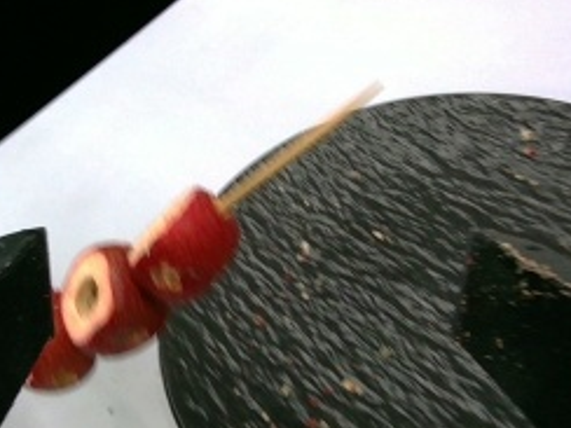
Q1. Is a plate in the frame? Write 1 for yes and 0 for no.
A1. 1

